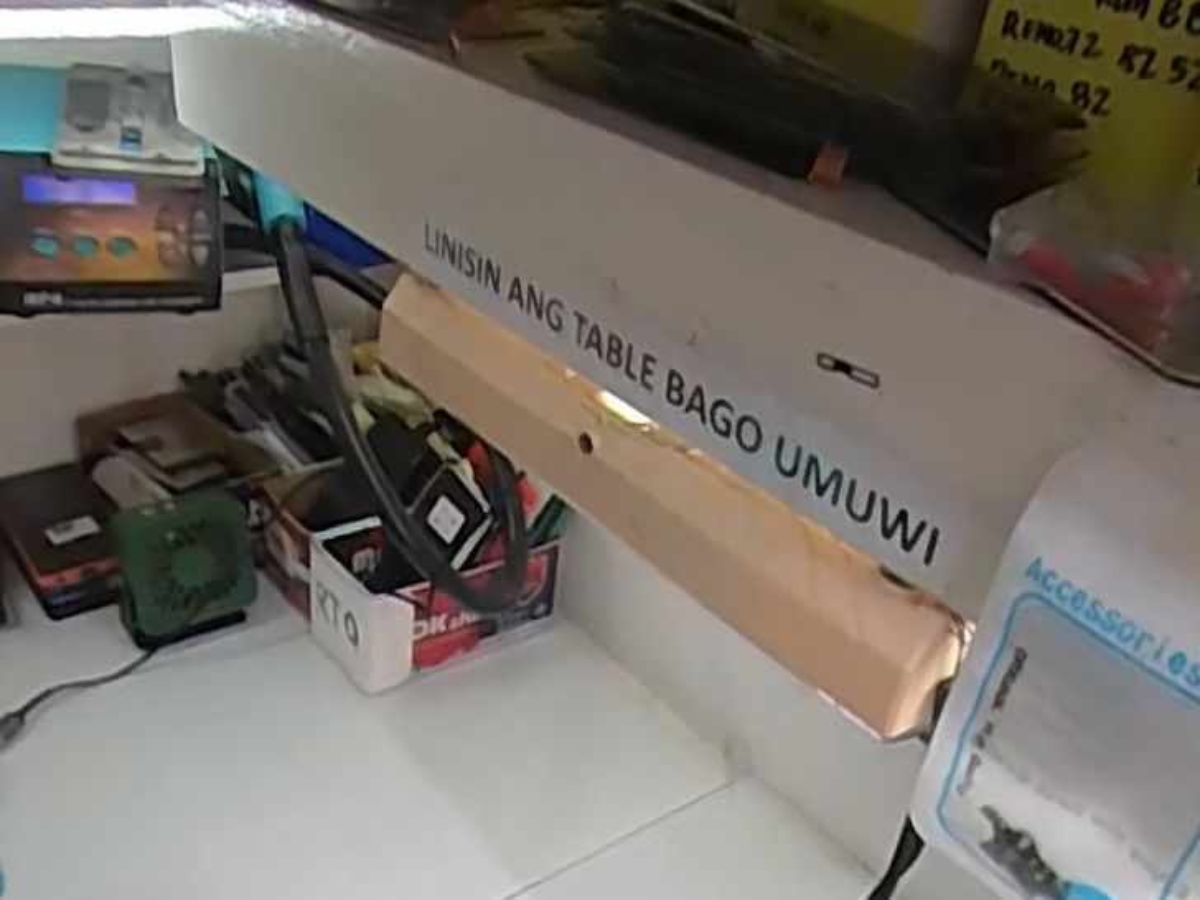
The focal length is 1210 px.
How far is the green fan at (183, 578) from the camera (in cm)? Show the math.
Endpoints: (120, 584), (253, 548)
Actual size: about 11.3 cm
Apparent size = sqrt((253 - 120)^2 + (584 - 548)^2) = 138 px
Depth = focal length * actual size / apparent size = 1210 * 11.3 / 138 = 99.1 cm
